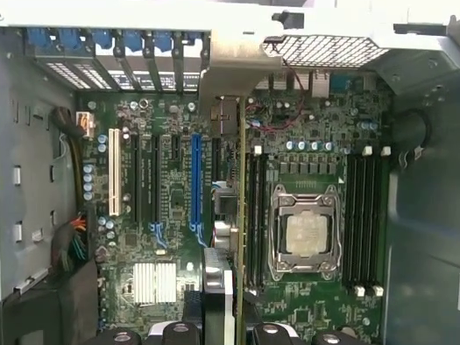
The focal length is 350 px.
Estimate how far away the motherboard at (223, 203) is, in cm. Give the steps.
True size ≈ 31.6 cm
Edge pixels: (84, 198), (385, 209)
Size in the image = √((385 - 84)² + (209 - 198)²) = 301 px
Distance = focal length × true size / size in the image = 350 × 31.6 / 301 = 36.7 cm
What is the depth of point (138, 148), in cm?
34.9
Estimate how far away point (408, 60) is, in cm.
26.6
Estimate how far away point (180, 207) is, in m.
0.358
